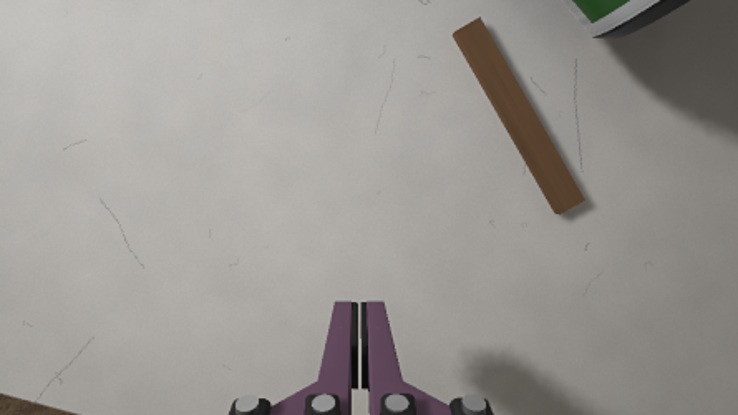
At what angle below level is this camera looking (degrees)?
84°
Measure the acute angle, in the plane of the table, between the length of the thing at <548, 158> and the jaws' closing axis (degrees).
60°
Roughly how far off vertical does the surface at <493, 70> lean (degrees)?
90°
